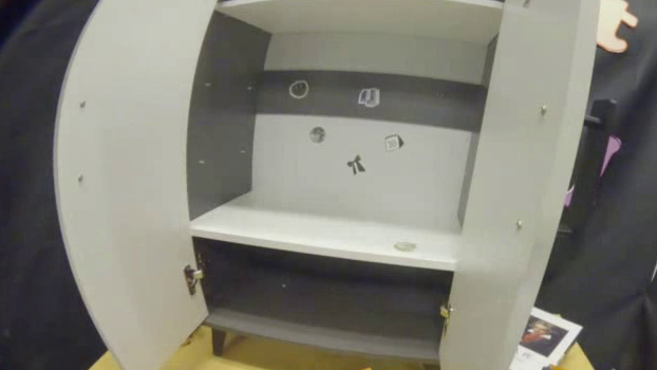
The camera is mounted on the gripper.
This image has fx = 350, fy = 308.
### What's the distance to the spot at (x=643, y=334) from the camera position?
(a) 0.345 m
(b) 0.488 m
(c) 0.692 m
c

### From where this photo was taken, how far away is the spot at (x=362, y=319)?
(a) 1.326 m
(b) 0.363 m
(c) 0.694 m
c

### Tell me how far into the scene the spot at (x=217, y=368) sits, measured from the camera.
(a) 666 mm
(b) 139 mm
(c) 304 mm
a

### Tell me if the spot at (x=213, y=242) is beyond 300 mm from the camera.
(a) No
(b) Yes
b

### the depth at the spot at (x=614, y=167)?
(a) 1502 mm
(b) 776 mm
b

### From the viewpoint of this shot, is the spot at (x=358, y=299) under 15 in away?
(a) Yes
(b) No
b

